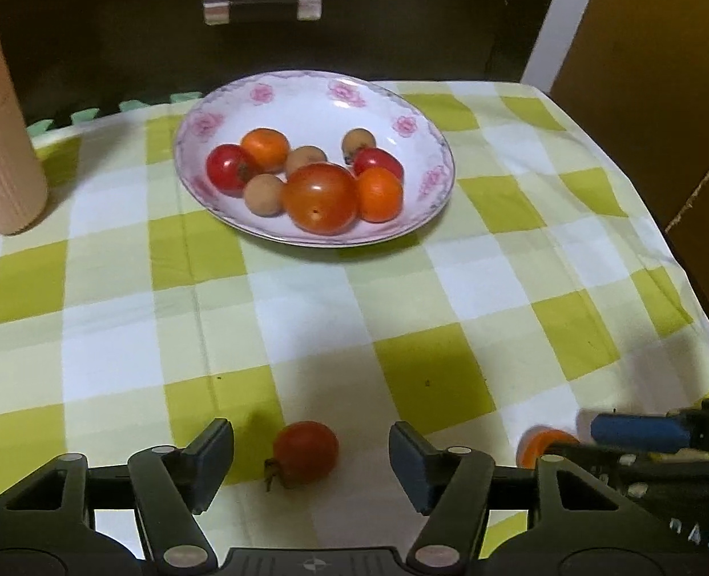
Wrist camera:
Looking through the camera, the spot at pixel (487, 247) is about 0.286 metres away.
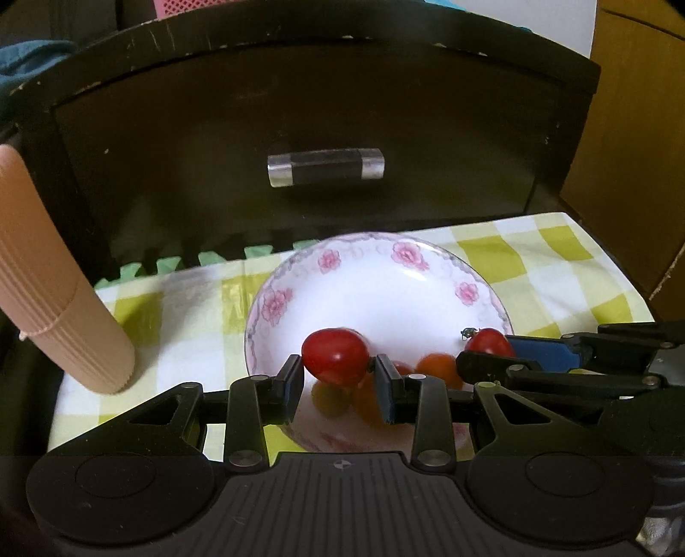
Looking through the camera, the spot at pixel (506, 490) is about 0.046 metres away.
